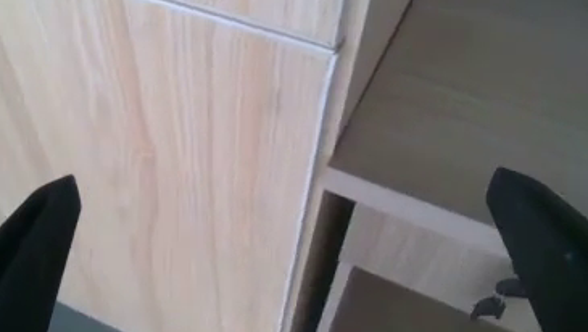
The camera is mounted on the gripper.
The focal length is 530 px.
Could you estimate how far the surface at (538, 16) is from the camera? About 58.4 cm
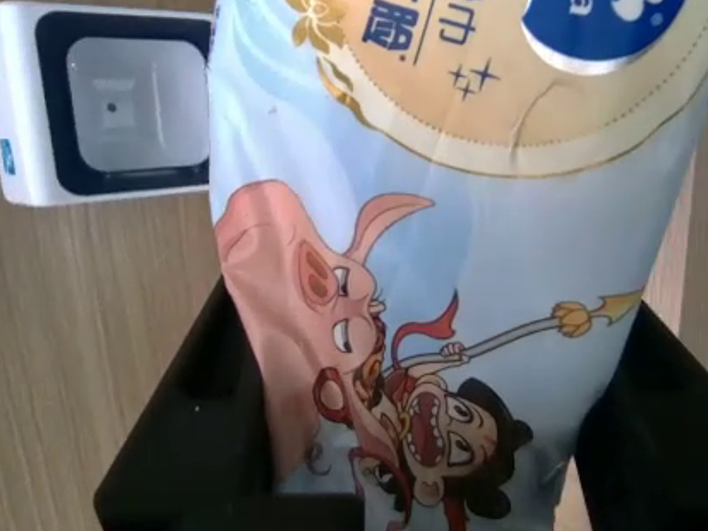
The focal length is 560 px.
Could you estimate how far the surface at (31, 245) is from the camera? About 31.7 cm
